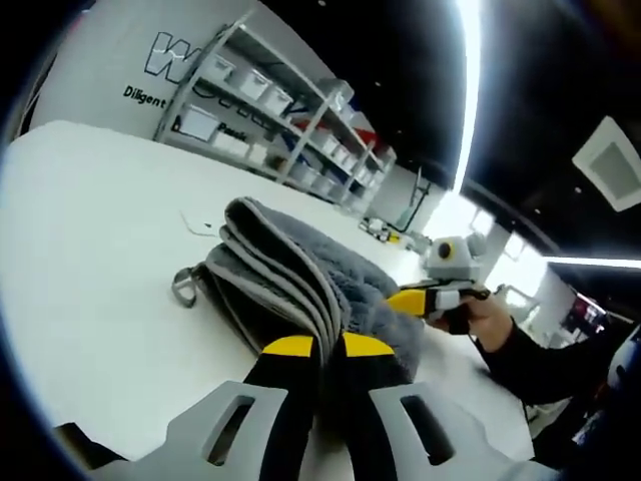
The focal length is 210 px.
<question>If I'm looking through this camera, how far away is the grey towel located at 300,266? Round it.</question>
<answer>Estimated at 12 cm.</answer>
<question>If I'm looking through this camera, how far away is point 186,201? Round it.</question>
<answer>Estimated at 28 cm.</answer>
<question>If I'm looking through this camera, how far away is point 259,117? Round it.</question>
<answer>Estimated at 232 cm.</answer>
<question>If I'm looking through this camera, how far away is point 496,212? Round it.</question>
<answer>Estimated at 453 cm.</answer>
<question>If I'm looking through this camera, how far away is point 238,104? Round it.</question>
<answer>Estimated at 202 cm.</answer>
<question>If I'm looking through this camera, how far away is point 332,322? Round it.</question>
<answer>Estimated at 11 cm.</answer>
